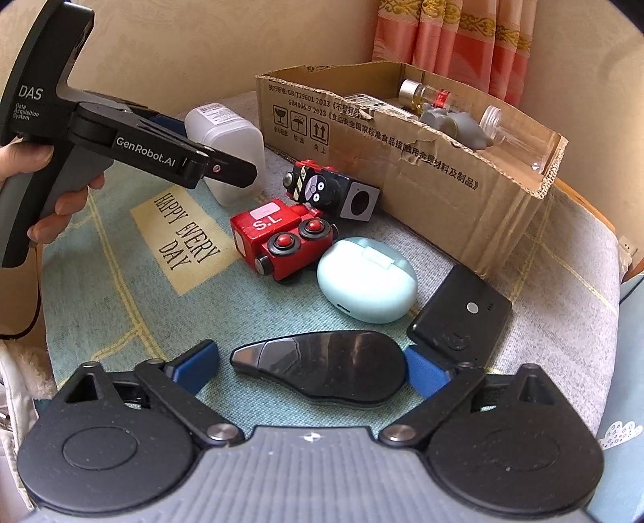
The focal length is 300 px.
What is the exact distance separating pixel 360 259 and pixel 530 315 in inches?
5.19

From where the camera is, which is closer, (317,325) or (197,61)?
(317,325)

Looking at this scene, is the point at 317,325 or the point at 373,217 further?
the point at 373,217

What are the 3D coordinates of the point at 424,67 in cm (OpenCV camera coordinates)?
(21.2, -39.7, 44.0)

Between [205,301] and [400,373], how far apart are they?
117mm

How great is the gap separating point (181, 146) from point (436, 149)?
14.1 cm

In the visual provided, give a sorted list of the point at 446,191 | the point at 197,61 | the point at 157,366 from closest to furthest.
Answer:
the point at 157,366
the point at 446,191
the point at 197,61

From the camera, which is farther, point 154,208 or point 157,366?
point 154,208

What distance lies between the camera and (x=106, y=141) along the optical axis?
0.112 meters

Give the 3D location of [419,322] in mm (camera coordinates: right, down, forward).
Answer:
(59, 26, 157)

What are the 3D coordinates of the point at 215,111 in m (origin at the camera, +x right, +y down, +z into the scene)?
(-0.079, -0.132, 0.205)

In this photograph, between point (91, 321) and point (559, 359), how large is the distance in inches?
12.42

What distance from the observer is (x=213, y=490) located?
0.040 metres

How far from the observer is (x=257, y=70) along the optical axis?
1.293 ft

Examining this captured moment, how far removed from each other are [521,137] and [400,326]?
307mm

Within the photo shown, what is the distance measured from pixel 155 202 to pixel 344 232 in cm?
16.4

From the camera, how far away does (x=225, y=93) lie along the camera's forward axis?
1.270 feet

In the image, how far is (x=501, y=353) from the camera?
15.3 cm

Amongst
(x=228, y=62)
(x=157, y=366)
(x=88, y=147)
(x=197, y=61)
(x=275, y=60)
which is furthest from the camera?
(x=275, y=60)

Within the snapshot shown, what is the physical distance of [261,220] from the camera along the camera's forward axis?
6.89 inches

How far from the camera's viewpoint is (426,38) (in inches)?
15.49

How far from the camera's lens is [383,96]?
13.97 inches

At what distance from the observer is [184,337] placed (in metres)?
0.156
